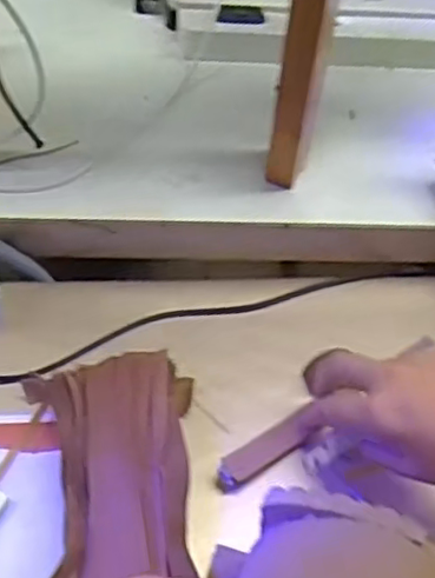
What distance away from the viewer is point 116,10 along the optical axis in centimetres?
76.5

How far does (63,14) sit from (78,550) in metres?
0.551

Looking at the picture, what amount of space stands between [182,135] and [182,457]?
312mm

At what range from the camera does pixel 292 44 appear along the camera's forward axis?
50.6 cm

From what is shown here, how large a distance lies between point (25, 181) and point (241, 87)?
0.204 meters

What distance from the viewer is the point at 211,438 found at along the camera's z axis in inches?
19.31

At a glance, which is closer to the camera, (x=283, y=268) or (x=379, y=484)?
(x=379, y=484)

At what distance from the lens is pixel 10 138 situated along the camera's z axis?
0.610 m

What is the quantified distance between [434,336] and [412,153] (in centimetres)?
17.8

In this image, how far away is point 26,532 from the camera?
43.7 centimetres

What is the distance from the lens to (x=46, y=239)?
0.575 metres

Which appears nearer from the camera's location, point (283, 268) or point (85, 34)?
point (283, 268)

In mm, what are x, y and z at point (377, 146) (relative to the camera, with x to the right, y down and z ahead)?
(138, -122, 658)

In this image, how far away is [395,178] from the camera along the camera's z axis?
0.639 meters

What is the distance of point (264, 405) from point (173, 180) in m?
0.202

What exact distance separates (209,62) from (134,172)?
14.3 cm

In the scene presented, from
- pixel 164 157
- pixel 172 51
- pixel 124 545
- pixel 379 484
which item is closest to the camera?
pixel 124 545

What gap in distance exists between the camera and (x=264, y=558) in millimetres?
395

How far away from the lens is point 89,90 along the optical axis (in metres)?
0.678

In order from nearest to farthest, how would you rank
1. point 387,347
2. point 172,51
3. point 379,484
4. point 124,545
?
point 124,545
point 379,484
point 387,347
point 172,51

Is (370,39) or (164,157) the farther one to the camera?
(370,39)

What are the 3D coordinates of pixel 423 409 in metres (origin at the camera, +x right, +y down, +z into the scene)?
(0.114, 0.066, 0.405)

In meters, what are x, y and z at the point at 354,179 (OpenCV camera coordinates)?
(0.116, -0.092, 0.645)
